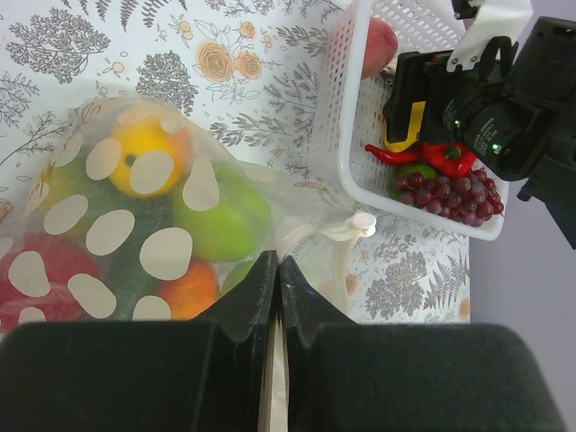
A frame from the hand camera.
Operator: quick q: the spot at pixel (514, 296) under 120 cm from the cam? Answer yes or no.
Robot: yes
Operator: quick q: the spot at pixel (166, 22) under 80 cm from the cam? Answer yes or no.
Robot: yes
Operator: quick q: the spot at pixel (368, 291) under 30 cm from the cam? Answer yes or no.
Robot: no
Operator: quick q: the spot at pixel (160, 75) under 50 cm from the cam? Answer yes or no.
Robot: yes
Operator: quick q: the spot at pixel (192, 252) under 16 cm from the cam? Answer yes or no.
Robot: no
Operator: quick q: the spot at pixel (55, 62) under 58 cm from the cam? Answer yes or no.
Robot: yes
